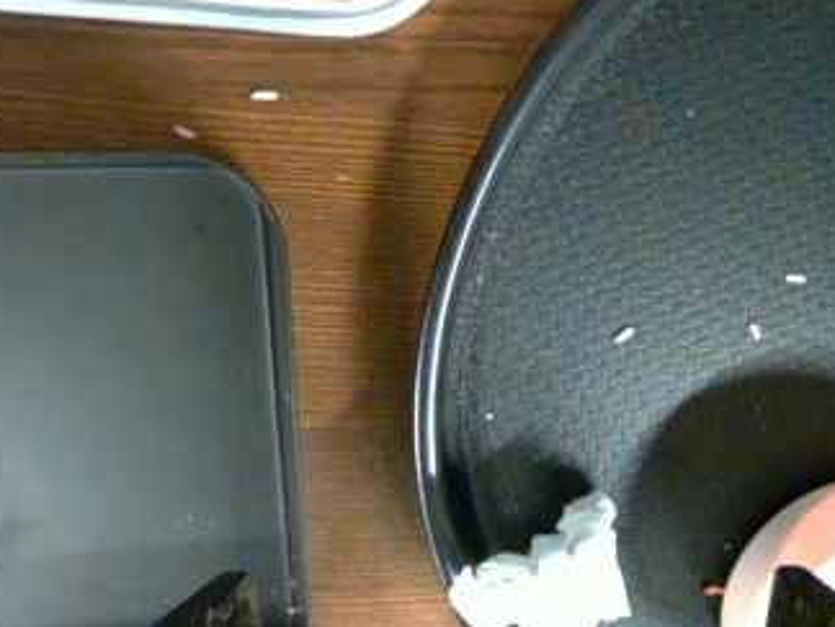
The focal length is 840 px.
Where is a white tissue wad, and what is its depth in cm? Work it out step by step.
Position in the image: (550, 592)
Edges: (472, 626), (613, 552)
Span in pixels = √((613 - 472)² + (626 - 552)²) = 159 px
True span ≈ 5.0 cm
Depth = focal length · true span / span in pixels = 840 · 5.0 / 159 = 26.4 cm
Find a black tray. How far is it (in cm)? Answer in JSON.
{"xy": [699, 166], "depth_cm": 25.2}
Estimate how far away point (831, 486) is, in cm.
29.5
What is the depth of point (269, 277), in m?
0.243
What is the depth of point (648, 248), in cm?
25.8
